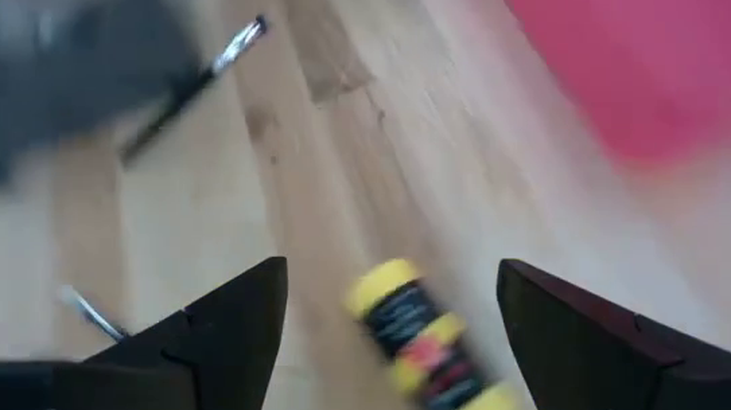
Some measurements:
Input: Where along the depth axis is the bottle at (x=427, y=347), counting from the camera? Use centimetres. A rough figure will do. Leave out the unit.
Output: 18
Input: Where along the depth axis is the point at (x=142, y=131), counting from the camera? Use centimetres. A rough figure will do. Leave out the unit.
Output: 28
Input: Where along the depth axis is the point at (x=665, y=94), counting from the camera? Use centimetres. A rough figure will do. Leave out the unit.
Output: 24
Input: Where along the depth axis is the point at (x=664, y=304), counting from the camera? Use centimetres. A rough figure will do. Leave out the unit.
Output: 20
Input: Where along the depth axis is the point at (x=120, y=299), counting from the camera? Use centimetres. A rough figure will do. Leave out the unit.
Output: 24
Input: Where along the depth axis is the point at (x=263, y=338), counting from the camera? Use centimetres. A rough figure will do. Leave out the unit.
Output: 9
